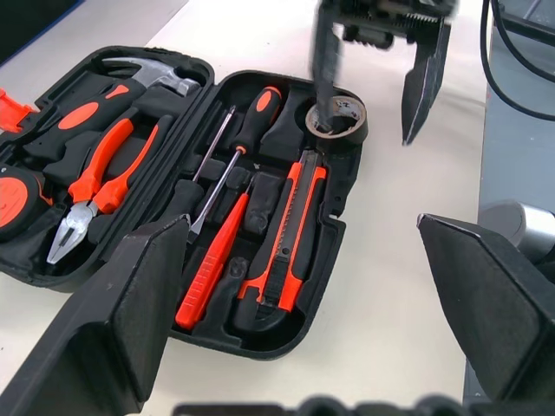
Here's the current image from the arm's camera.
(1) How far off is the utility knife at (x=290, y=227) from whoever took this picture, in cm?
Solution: 24.2
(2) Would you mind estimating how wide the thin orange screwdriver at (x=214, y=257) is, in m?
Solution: 0.014
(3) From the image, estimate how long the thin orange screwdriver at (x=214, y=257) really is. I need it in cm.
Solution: 10.4
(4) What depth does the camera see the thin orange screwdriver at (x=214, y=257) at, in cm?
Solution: 22.5
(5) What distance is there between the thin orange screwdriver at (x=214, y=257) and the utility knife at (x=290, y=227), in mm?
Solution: 57
